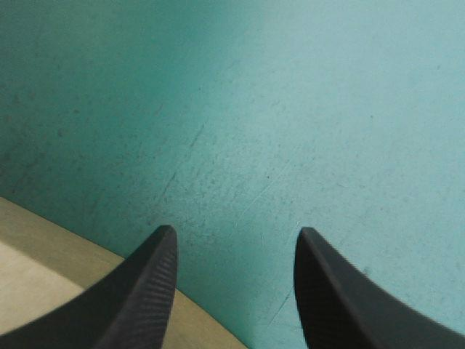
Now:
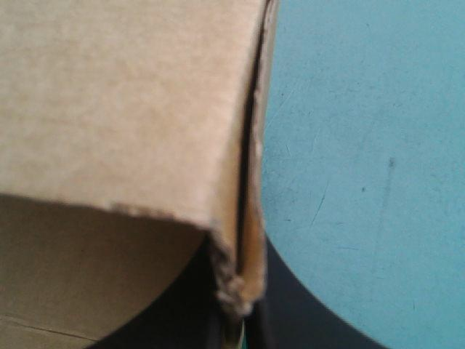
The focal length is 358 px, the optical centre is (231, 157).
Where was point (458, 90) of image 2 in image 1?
[454, 205]
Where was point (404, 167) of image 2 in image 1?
[378, 280]
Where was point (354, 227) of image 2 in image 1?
hidden
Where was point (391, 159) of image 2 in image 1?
[366, 269]
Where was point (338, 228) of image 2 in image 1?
[296, 333]
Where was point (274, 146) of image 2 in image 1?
[247, 231]
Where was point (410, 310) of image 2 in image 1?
out of view
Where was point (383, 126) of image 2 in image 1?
[365, 231]
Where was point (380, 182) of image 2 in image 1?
hidden
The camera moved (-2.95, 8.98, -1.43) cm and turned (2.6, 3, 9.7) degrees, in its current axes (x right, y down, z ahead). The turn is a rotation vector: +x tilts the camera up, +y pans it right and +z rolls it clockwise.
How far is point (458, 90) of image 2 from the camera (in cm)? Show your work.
Match in image 1: (454, 205)
Lens distortion: small
Without the rotation = (454, 205) rotated by (-2.6, -3, -9.7) degrees = (436, 184)
Parallax in y = 184 − 90 = 94 px
Pixels from centre = 184 − 157 = 27 px
Depth = (focal length × move down − pixels from centre × move ahead) / parallax = (358 × 8.98 − 27 × (-1.43)) / 94 = (3214.84 − (-38.61)) / 94 = 3253.45 / 94 = 34.6 cm
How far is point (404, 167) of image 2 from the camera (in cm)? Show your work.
Match in image 1: (378, 280)
Lens distortion: small
Without the rotation = (378, 280) rotated by (-2.6, -3, -9.7) degrees = (378, 271)
Parallax in y = 271 − 167 = 104 px
Pixels from centre = 271 − 157 = 114 px
Depth = (focal length × move down − pixels from centre × move ahead) / parallax = (358 × 8.98 − 114 × (-1.43)) / 104 = (3214.84 − (-163.02)) / 104 = 3377.86 / 104 = 32.5 cm
